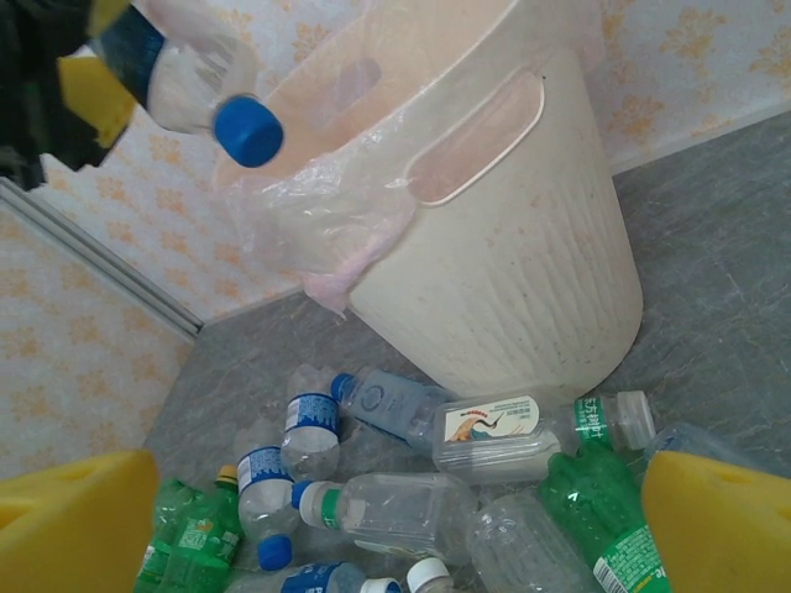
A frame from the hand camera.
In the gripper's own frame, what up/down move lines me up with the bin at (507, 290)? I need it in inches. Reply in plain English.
It's 2.4 inches down in the gripper's frame.
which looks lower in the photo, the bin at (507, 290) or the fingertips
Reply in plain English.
In the photo, the fingertips appear lower than the bin at (507, 290).
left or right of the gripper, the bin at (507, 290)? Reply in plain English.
It's right for the bin at (507, 290).
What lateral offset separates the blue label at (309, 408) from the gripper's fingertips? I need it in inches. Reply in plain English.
3.8 inches left, roughly.
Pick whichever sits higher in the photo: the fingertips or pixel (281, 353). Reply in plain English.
In the photo, pixel (281, 353) appears higher than the fingertips.
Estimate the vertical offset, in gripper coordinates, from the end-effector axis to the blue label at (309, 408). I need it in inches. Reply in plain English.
Shift 10.4 inches down.
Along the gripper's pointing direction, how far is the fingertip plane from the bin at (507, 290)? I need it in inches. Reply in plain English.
Looks like 8.3 inches.
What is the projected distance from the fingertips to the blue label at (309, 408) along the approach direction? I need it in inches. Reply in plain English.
Approximately 13.4 inches.
